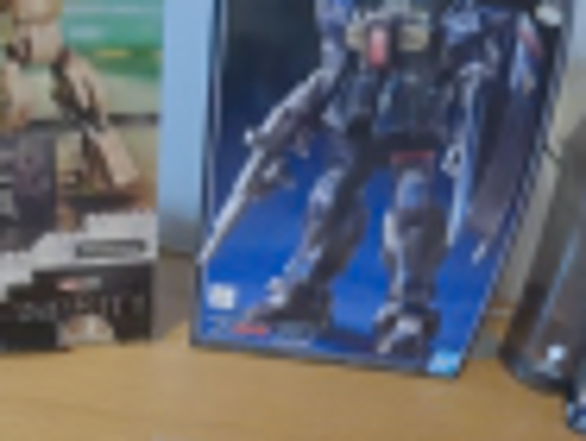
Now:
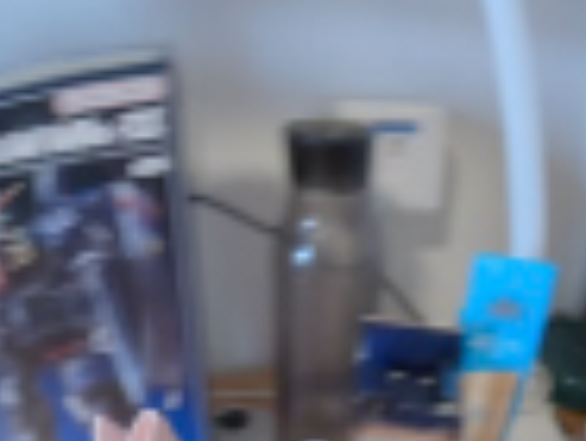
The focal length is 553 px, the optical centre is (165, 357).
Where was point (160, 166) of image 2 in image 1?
[557, 20]
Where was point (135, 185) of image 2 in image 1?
[534, 25]
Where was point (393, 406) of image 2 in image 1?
out of view
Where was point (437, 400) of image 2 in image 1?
out of view
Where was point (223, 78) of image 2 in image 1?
hidden
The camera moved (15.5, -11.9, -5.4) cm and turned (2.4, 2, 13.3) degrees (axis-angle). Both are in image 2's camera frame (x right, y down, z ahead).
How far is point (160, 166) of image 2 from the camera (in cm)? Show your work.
Match in image 1: (557, 20)
Lens distortion: too large to triangulate
Depth ≈ 25.5 cm
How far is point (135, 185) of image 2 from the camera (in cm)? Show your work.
Match in image 1: (534, 25)
Lens distortion: too large to triangulate
Depth ≈ 26.1 cm
